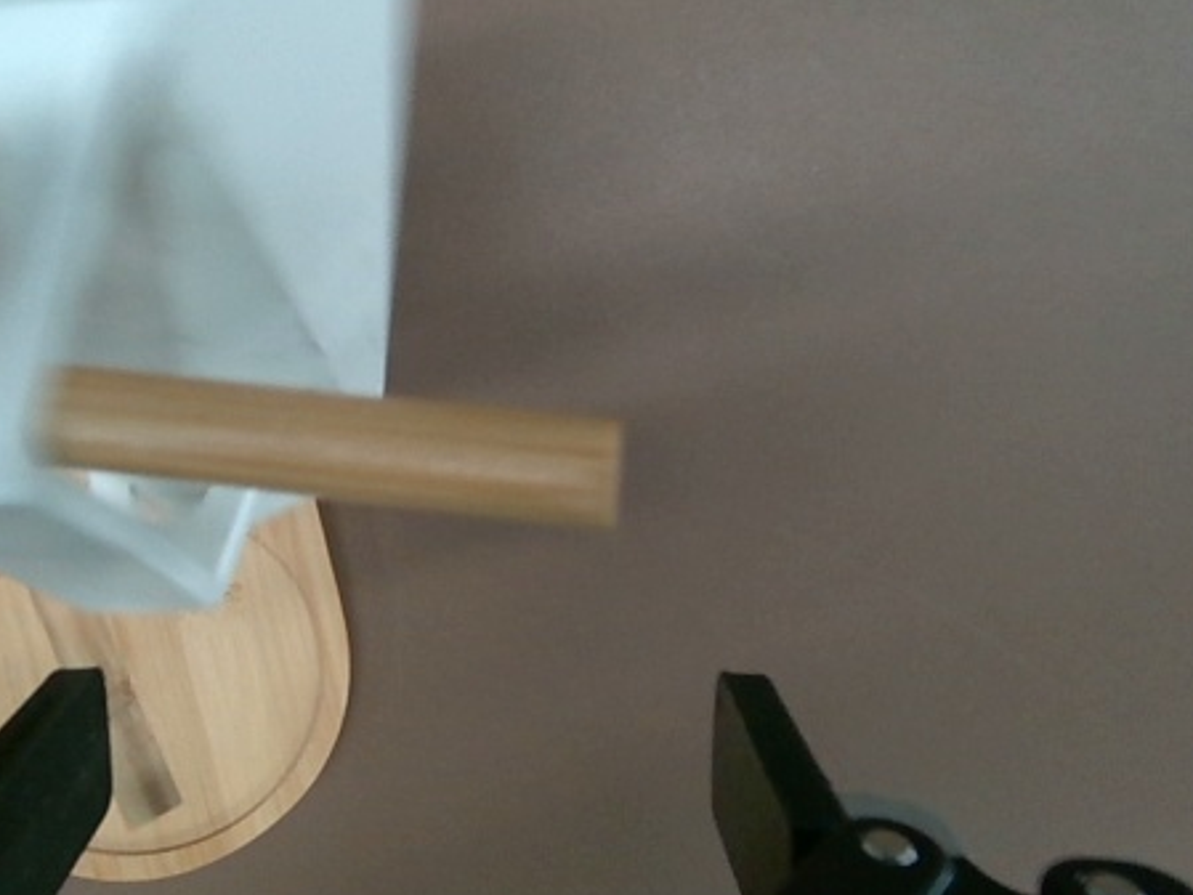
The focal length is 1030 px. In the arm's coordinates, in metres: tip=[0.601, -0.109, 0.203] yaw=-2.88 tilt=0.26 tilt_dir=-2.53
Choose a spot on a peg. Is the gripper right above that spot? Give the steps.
Peg: pixel (333, 452)
Spot straight below the gripper: (311, 528)
Gap right in the picture ≈ -0.017 m (measured in the arm's xy plane; from this camera angle, the point appears right of the landing spot)
Gap up in the picture ≈ 0.053 m
Picture right, in the arm's axes = (cos(yaw), sin(yaw)) = (cos(-2.88), sin(-2.88)) = (-0.966, -0.259)
Picture up, in the arm's axes = (-sin(yaw), cos(yaw)) = (0.259, -0.966)
Move = gap right × picture right + gap up × picture up = -0.017 × (-0.966, -0.259) + 0.053 × (0.259, -0.966) = (0.030, -0.047) m
Goal = tip + move = (0.601, -0.109) + (0.030, -0.047) = (0.631, -0.156) m
Distance to move = √(0.030² + (-0.047)²) = 0.056 m
Lined up (within 0.02 m)? 0.056 ≥ 0.02, so no
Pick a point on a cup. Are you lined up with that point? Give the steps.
Cup: pixel (67, 94)
Spot straight below the gripper: (311, 528)
Gap right in the picture ≈ -0.043 m
Gap up in the picture ≈ 0.090 m
Picture right, in the arm's axes = (cos(yaw), sin(yaw)) = (cos(-2.88), sin(-2.88)) = (-0.966, -0.259)
Picture up, in the arm's axes = (-sin(yaw), cos(yaw)) = (0.259, -0.966)
Move = gap right × picture right + gap up × picture up = -0.043 × (-0.966, -0.259) + 0.090 × (0.259, -0.966) = (0.065, -0.076) m
Goal = tip + move = (0.601, -0.109) + (0.065, -0.076) = (0.666, -0.185) m
Distance to move = √(0.065² + (-0.076)²) = 0.100 m
Lined up (within 0.02 m)? 0.100 ≥ 0.02, so no
